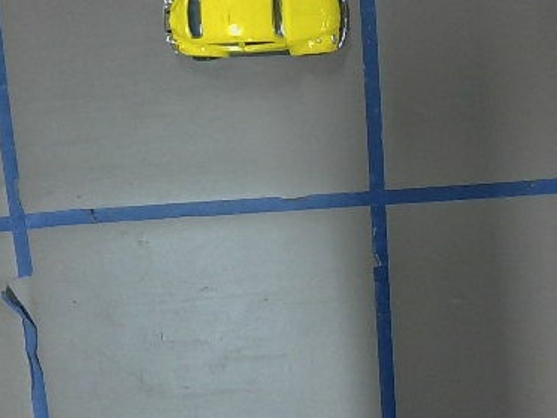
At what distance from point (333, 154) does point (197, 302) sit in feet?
0.447

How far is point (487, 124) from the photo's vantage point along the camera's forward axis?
0.443 meters

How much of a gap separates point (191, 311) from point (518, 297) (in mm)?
221

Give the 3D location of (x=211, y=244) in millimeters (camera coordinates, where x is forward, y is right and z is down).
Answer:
(468, -45, 23)

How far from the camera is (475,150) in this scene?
446 millimetres

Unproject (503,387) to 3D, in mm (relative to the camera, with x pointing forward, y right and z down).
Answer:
(471, 154, 122)

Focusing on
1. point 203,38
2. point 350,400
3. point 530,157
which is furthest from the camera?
point 350,400

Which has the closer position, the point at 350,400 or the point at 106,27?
the point at 106,27

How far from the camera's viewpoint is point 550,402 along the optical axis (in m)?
0.470

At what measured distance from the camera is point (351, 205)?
458 millimetres

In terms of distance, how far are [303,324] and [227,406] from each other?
80 millimetres

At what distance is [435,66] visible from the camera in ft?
1.443

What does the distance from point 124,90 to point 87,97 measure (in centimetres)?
2.5

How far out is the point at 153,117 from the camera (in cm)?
45.7

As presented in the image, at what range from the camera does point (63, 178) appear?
1.532 ft

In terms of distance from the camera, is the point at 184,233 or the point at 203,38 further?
the point at 184,233

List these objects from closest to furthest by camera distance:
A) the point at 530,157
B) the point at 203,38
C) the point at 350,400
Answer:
1. the point at 203,38
2. the point at 530,157
3. the point at 350,400

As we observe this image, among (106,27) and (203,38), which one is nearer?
(203,38)

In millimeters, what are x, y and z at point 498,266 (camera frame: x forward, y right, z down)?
(458, 147, 38)

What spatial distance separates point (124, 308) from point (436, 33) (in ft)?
0.907

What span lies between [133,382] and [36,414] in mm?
73

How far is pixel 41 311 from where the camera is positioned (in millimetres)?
483

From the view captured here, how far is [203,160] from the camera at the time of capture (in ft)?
1.507
